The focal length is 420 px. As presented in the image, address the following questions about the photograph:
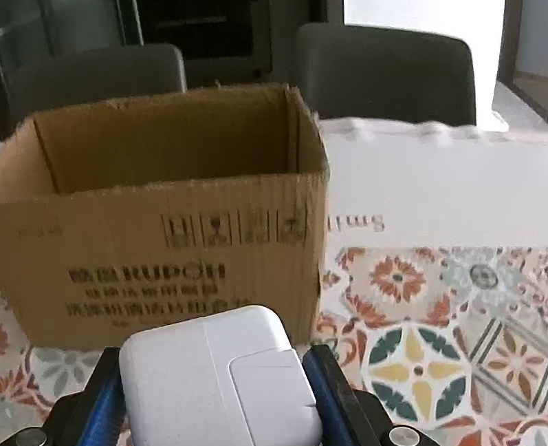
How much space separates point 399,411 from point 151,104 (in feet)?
1.00

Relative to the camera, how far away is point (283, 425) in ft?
0.28

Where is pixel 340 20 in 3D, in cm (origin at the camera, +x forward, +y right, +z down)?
(128.4, 23.7, -66.6)

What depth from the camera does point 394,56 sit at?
0.76 meters

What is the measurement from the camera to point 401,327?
1.084 ft

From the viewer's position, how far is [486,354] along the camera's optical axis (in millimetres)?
303

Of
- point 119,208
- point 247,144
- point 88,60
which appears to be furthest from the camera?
point 88,60

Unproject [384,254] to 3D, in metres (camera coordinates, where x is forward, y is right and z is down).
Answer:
(0.401, 0.107, 0.029)

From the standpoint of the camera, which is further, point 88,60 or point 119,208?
point 88,60

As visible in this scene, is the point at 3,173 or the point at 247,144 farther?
the point at 247,144

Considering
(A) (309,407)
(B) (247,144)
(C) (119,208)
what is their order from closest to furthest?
(A) (309,407), (C) (119,208), (B) (247,144)

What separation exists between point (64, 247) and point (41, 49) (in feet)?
5.26

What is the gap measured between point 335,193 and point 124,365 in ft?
1.34

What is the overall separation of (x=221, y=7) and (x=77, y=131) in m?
1.63

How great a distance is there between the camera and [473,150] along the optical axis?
575mm

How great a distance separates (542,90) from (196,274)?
11.617ft

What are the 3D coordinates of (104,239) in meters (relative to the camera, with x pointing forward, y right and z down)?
(0.235, -0.099, 0.009)

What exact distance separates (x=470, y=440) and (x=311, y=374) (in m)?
0.23

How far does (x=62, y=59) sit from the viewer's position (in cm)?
67.0

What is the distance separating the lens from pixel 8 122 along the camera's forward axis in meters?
1.58

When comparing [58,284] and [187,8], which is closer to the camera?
[58,284]

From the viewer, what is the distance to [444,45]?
28.99 inches

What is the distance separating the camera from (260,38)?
1564 millimetres
